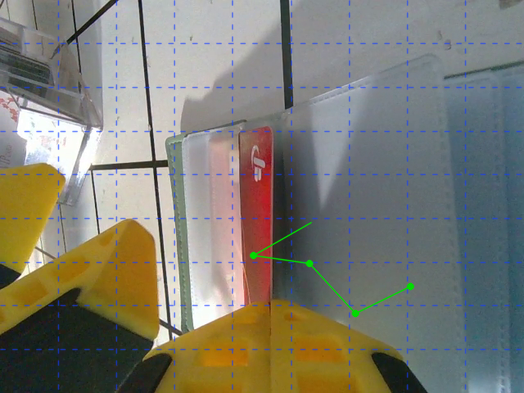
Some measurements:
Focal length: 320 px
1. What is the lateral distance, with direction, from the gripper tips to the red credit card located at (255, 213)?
4 mm left.
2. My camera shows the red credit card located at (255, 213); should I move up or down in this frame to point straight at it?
Up.
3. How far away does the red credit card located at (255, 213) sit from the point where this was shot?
Roughly 103 mm.
